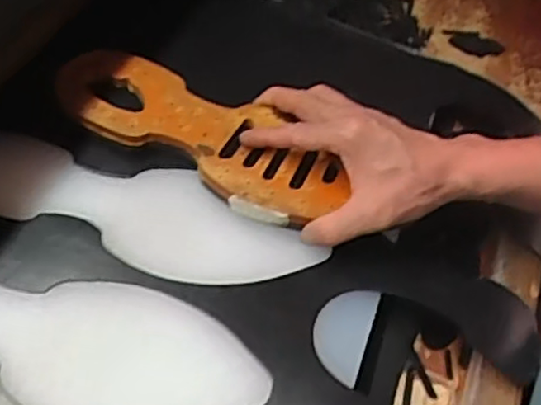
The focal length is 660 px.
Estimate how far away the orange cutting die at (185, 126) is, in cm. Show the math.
Opposite edges: (75, 57), (343, 205)
Real size ≈ 24.0 cm
Size in pixels = √((343 − 75)² + (205 − 57)²) = 306 px
Distance = focal length × real size / size in pixels = 660 × 24.0 / 306 = 51.8 cm
